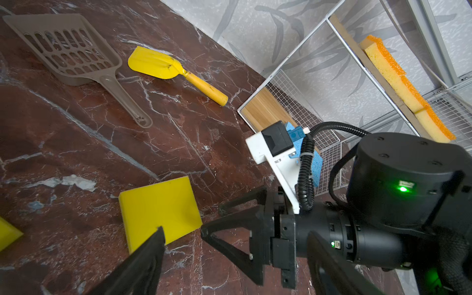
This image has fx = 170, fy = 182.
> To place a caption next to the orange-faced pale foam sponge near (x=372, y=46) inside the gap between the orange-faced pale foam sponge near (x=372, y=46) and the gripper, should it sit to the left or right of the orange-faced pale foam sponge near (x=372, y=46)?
Left
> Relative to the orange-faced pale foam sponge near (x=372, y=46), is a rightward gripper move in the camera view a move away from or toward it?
Toward
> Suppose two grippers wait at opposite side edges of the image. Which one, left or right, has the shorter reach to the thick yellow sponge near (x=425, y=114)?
Right
